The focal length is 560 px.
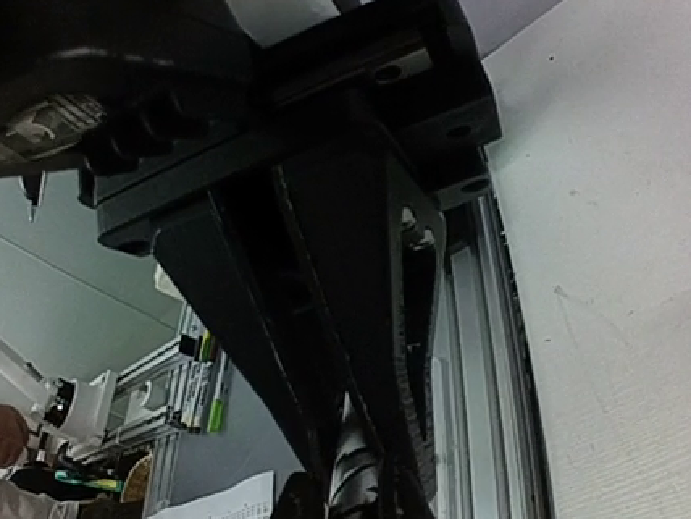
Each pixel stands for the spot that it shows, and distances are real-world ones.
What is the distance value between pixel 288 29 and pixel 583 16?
0.505 m

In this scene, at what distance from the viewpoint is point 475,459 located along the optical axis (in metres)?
0.374

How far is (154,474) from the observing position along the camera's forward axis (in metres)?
0.753

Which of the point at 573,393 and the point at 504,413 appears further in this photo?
the point at 504,413

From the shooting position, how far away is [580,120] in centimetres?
45.3

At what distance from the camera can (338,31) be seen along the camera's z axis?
4.28 inches

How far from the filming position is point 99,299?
1.773 meters

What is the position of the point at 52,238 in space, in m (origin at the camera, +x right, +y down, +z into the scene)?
(-0.909, -0.052, 1.562)

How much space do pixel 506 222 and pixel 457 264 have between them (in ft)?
0.184

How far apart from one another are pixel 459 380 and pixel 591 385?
110 millimetres

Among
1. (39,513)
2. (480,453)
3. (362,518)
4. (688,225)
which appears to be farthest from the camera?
(39,513)

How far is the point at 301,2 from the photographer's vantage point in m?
0.119

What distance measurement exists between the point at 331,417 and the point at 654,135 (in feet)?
1.257

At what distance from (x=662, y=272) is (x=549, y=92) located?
237 mm

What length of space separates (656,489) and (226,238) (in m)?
0.296

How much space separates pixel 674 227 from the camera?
339mm

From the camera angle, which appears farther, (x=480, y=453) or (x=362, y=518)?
(x=480, y=453)

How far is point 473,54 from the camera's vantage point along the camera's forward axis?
0.112 meters

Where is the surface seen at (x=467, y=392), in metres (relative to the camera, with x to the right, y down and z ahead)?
(0.092, 0.102, 0.409)

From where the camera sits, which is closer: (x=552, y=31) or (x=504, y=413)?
(x=504, y=413)

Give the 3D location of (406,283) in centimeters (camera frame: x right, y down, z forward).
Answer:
(1.5, 0.6, 13.9)

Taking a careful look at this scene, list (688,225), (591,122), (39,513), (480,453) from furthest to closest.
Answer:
(39,513)
(591,122)
(480,453)
(688,225)

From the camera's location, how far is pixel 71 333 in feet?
6.332
